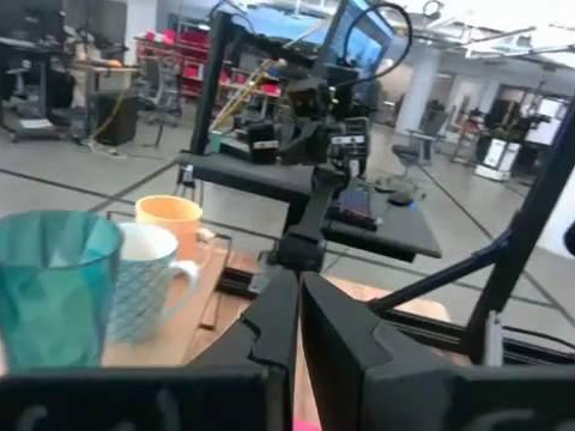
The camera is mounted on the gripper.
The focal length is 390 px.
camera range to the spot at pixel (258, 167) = 1.16 m
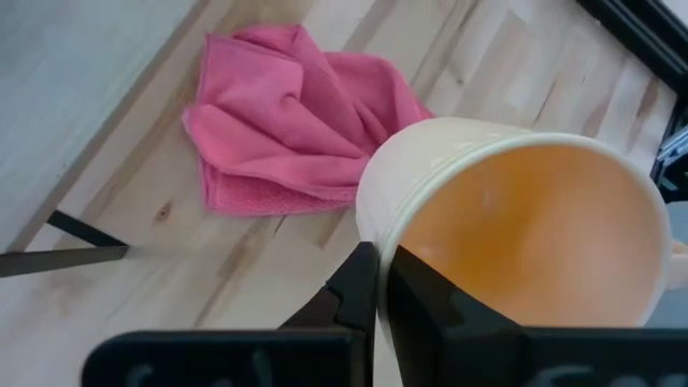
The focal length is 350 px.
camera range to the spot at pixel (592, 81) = 0.43 m
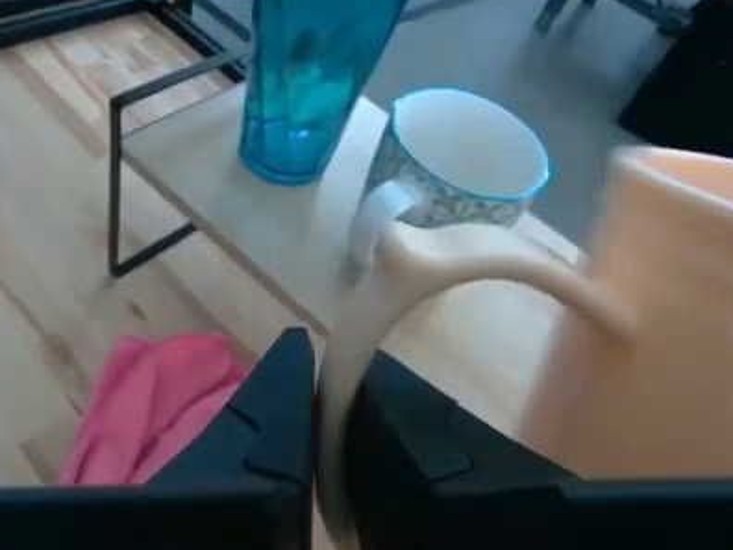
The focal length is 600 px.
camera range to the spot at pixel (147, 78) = 0.65 m
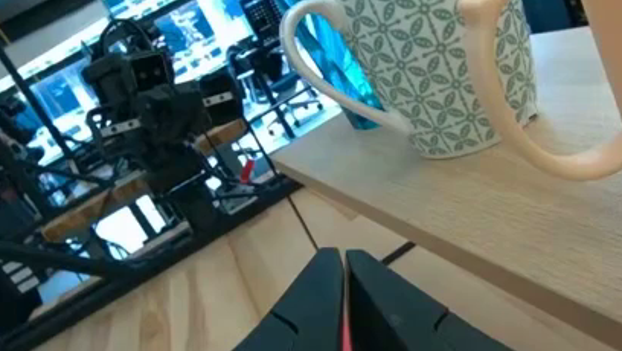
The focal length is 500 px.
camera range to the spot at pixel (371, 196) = 0.25 m
